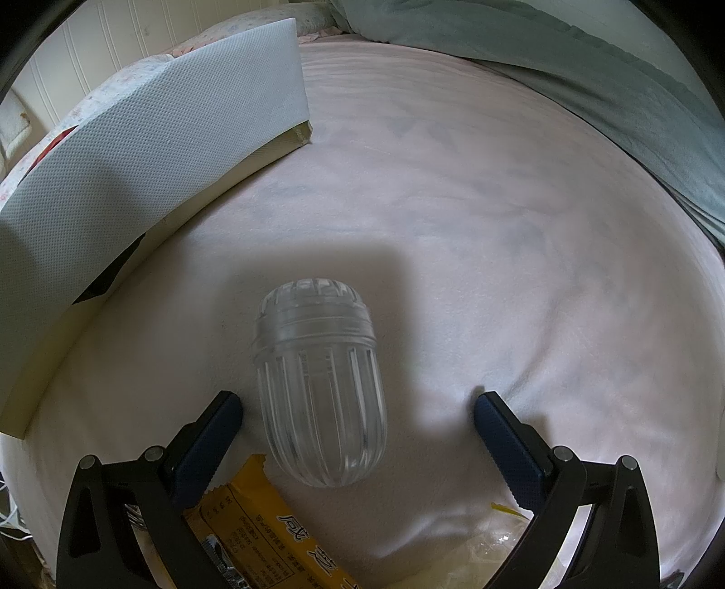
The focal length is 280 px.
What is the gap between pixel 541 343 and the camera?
113mm

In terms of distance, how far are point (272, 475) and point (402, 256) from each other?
0.116 meters

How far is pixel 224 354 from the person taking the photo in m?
0.114

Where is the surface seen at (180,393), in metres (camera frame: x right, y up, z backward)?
(-0.082, -0.036, -0.106)

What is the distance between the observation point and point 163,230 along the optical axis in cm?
13.4

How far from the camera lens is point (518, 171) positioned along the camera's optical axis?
0.530ft

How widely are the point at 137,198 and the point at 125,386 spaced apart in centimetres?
9.5

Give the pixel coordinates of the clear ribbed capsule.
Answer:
(321,389)

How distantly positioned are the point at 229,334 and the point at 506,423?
0.120 m

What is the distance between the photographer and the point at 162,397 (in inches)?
4.12

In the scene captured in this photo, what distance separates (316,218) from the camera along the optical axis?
0.145m

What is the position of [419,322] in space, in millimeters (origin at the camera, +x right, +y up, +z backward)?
(27, -3, -120)

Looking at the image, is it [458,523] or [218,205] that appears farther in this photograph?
[218,205]

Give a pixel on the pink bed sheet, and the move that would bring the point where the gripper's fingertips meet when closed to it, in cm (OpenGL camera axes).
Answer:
(498, 217), offset (8.2, 9.5, -1.5)

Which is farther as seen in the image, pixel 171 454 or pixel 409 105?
pixel 409 105

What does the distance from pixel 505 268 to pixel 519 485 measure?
0.106m

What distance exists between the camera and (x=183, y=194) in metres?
0.116

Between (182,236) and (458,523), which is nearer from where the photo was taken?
(458,523)

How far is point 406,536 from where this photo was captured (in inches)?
3.25

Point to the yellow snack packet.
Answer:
(254,517)
